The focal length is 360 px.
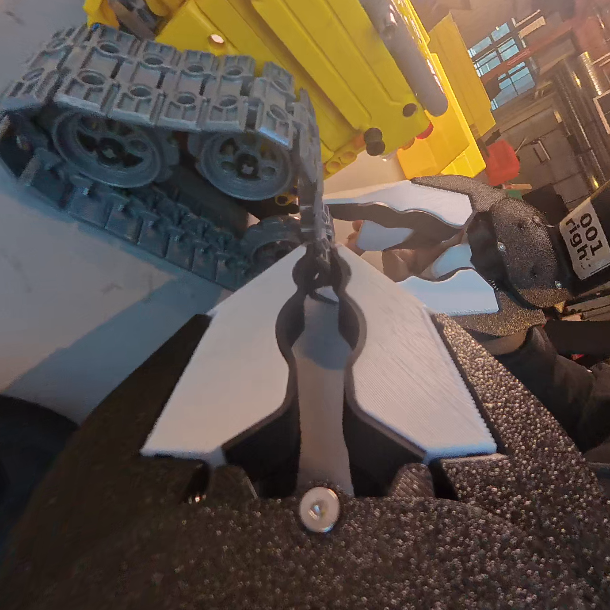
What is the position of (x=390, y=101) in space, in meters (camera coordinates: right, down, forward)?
(0.032, -0.074, 0.122)

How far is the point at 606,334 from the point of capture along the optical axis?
1.054 m

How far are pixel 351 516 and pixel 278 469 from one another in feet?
0.378

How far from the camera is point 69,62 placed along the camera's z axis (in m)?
0.092

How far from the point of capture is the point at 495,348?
0.225 metres

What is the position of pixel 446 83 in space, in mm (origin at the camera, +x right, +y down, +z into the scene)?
(273, -425, 635)

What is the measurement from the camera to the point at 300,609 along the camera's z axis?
1.79 inches

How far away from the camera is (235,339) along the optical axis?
0.297 feet

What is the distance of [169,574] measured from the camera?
0.049m

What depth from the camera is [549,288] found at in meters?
0.197

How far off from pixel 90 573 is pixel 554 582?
0.194 ft

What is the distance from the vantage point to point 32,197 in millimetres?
120

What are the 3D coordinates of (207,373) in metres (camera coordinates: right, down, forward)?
(-0.021, 0.015, 0.082)

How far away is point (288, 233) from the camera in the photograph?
0.508ft
